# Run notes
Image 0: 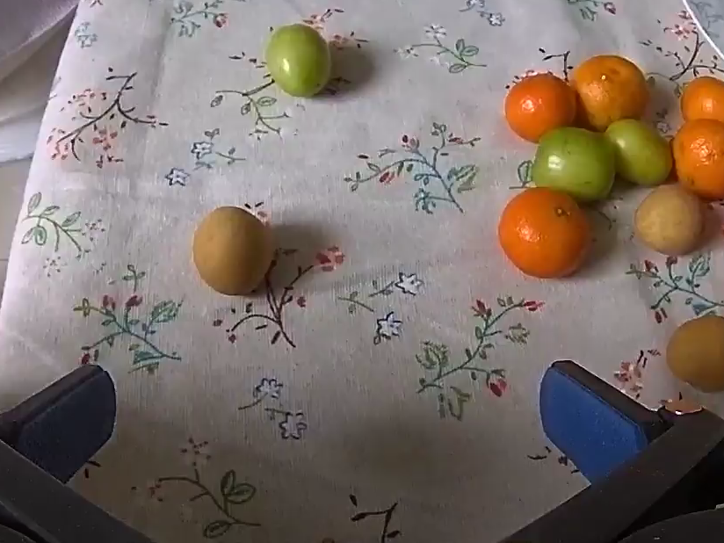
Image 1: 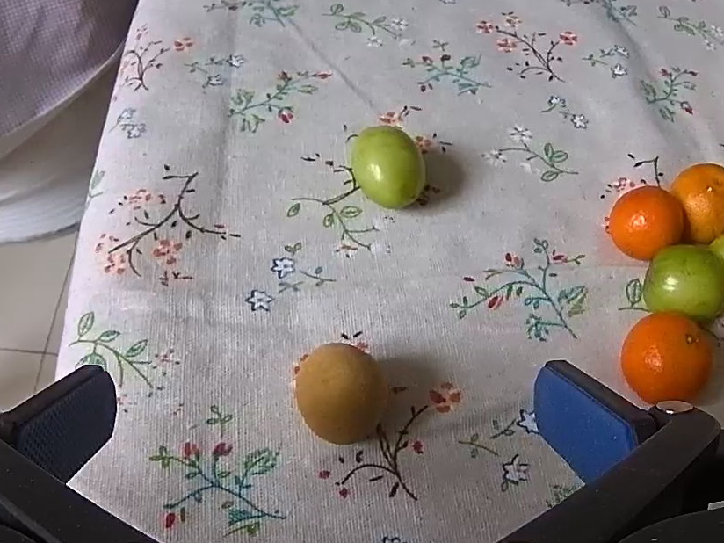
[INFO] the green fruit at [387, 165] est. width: 28mm
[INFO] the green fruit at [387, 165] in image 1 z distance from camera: 246mm
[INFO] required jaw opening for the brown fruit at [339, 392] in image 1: 28mm
